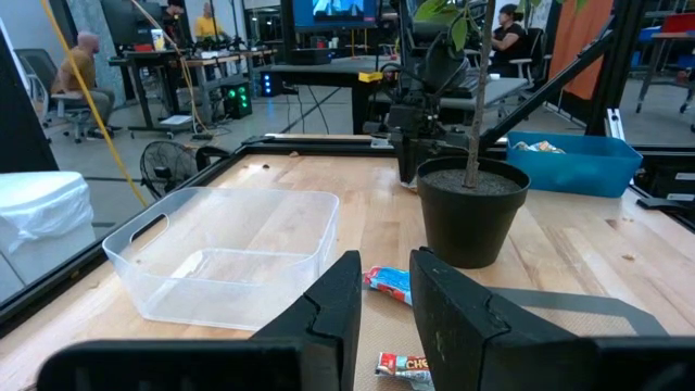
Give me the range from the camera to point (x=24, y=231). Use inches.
That's 47.6 in.
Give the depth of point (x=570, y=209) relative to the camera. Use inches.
It's roughly 21.1 in from the lens.
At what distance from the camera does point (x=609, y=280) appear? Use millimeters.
About 382 mm.
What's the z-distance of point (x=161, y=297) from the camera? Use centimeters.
The depth is 32.1 cm.
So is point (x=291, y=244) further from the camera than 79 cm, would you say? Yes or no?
no
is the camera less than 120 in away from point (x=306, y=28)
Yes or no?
yes
